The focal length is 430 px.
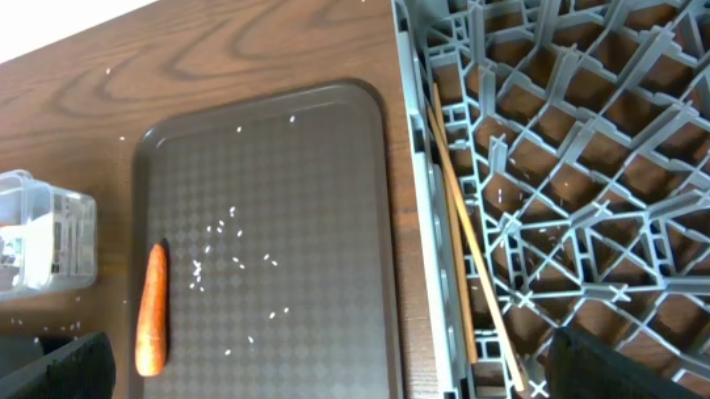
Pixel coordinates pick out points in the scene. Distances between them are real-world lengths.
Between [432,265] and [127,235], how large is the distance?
1.240 feet

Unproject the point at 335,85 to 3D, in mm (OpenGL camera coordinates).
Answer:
(-21, 116, -437)

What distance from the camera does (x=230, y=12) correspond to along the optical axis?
502mm

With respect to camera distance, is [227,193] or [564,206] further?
[227,193]

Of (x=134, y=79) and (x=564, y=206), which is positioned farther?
(x=134, y=79)

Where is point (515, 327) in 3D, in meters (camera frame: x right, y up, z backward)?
(0.130, -0.104, -0.352)

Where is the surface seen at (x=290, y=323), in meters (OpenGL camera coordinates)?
(-0.063, -0.120, -0.409)

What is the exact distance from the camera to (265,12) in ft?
1.60

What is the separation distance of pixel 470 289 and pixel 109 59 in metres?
0.53

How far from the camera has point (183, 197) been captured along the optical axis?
47.1cm

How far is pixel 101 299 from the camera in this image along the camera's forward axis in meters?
0.48

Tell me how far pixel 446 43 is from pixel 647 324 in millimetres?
282

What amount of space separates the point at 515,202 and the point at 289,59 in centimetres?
27.7

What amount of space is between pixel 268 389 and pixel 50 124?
471 millimetres

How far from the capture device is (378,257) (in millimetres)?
395

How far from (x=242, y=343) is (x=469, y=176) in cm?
27.2

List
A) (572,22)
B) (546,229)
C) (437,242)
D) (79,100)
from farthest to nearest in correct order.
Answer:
(79,100)
(572,22)
(546,229)
(437,242)

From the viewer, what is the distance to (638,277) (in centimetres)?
32.8

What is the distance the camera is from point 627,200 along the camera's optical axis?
336 mm

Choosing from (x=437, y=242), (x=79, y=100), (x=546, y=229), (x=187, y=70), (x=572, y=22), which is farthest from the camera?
(x=79, y=100)

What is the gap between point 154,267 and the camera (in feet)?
1.48

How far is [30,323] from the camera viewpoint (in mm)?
510

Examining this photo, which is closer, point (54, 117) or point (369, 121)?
point (369, 121)
